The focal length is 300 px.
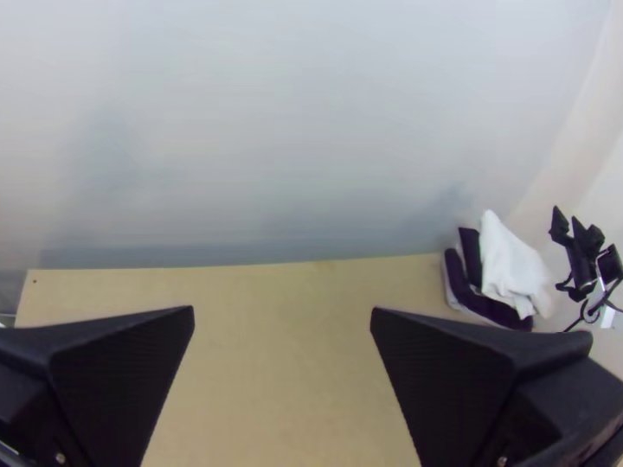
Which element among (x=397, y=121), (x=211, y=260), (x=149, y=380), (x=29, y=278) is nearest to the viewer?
(x=149, y=380)

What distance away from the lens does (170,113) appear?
0.42 m

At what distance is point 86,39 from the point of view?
27.1 cm

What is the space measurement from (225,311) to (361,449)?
1.029 feet

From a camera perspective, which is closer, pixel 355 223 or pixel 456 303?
pixel 456 303

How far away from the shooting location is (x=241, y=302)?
1.603 feet

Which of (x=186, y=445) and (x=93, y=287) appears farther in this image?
(x=93, y=287)

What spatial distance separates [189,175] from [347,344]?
417 mm

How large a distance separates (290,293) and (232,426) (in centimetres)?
26.0

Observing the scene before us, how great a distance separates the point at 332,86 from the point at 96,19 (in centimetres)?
40.5

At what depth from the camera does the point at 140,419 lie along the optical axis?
6.1cm

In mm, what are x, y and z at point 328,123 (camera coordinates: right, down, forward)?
(34, -205, 529)

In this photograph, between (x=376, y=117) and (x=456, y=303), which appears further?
(x=456, y=303)

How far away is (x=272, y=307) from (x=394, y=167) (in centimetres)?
41.6

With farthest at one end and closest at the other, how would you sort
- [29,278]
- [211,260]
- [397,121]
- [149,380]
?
[211,260] → [397,121] → [29,278] → [149,380]

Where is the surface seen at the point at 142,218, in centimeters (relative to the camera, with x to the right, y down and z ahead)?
(-34.4, -3.3, 54.0)

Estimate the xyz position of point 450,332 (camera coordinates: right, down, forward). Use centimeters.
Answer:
(3.4, 2.4, 6.4)

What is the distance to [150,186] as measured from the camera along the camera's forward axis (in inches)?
19.57

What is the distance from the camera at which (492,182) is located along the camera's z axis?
2.732 ft

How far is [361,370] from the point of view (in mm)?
461

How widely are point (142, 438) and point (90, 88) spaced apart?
49.0 cm

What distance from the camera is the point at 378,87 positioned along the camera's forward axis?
1.648 ft

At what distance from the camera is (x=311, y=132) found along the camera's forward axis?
0.53 metres
